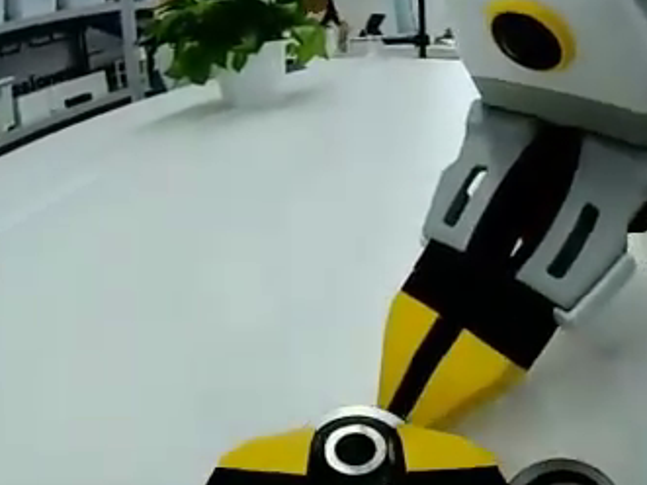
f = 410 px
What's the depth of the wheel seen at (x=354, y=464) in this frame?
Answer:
Around 4.6 inches
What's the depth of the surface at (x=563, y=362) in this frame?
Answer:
Around 6.4 inches
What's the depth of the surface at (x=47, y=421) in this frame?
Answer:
Around 6.0 inches
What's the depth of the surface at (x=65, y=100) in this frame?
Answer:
Around 77.0 inches
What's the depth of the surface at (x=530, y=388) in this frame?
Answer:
Around 6.0 inches
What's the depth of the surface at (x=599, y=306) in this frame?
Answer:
Around 4.1 inches
